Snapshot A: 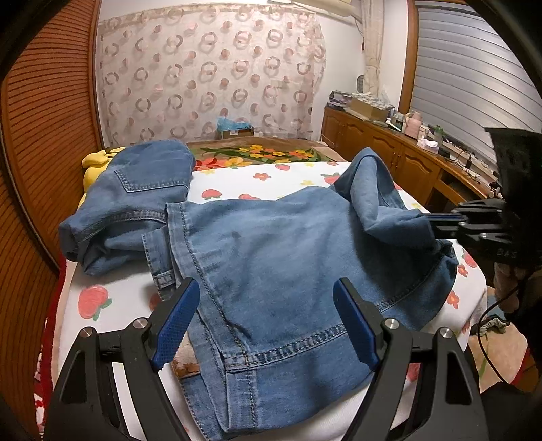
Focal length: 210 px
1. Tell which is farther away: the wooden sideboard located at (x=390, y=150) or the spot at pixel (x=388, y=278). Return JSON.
{"value": "wooden sideboard located at (x=390, y=150)"}
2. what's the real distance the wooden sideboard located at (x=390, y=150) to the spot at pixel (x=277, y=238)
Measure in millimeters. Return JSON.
{"value_mm": 1576}
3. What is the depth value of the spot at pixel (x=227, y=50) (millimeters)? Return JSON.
{"value_mm": 1375}
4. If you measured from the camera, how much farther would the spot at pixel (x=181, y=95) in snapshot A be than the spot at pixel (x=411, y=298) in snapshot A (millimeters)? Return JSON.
{"value_mm": 1350}
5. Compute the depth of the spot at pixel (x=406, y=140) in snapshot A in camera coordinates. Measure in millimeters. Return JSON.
{"value_mm": 1181}
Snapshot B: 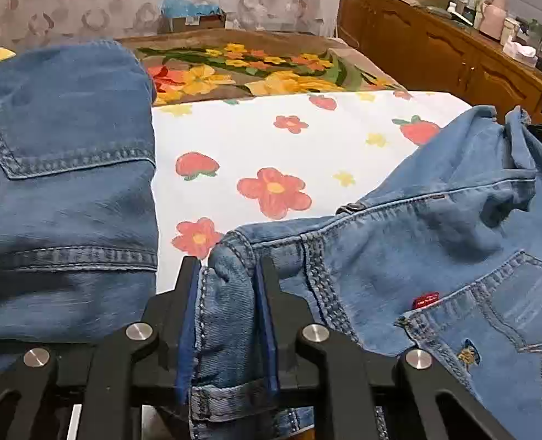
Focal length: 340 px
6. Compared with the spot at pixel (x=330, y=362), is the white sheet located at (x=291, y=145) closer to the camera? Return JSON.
{"value": false}
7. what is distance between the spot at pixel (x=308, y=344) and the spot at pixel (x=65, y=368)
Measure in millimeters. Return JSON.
{"value_mm": 56}
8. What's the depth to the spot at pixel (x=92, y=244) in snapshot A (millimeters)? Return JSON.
{"value_mm": 178}
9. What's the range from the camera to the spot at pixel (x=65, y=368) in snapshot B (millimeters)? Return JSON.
{"value_mm": 62}
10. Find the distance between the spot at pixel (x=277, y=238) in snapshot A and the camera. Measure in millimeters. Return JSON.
{"value_mm": 206}
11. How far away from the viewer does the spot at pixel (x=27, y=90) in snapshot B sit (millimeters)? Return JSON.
{"value_mm": 185}
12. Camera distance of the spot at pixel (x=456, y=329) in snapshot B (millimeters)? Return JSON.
{"value_mm": 155}
